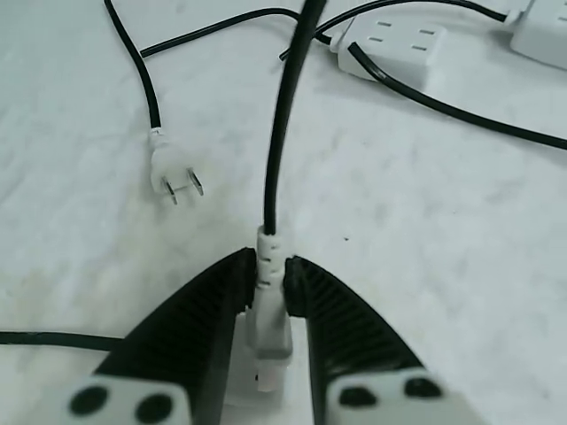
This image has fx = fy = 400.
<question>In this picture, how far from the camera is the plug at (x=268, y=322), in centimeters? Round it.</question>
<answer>13 centimeters</answer>
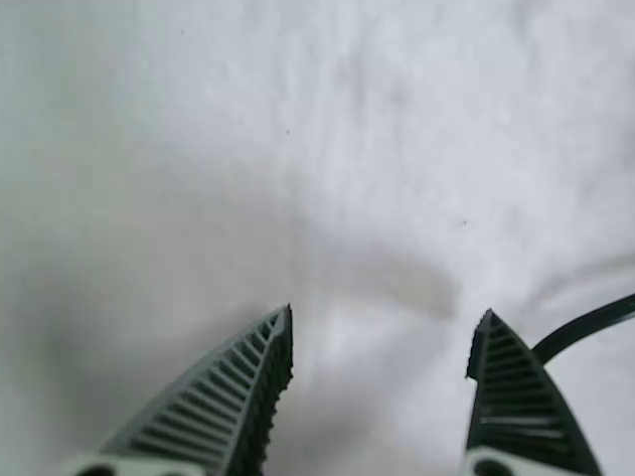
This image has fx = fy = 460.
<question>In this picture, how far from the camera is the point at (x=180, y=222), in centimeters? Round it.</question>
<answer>12 centimeters</answer>
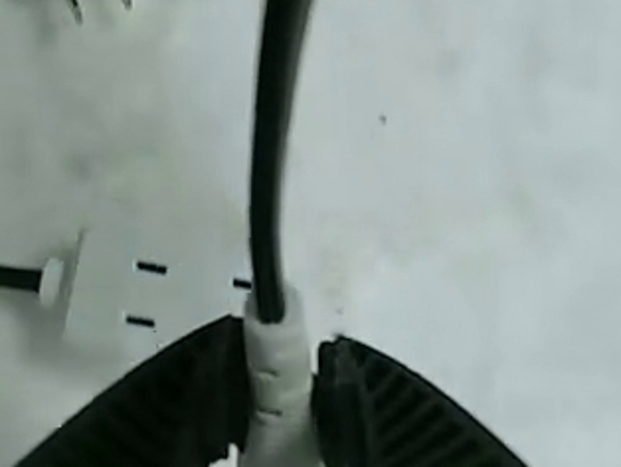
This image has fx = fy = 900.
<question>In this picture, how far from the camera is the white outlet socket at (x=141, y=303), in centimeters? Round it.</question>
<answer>22 centimeters</answer>
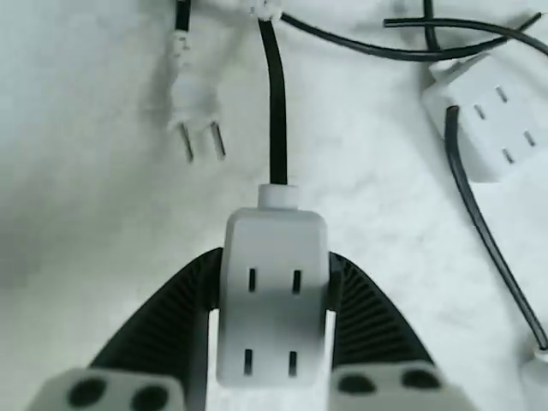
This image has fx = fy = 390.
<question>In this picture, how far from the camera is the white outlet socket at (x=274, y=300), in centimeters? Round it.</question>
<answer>11 centimeters</answer>
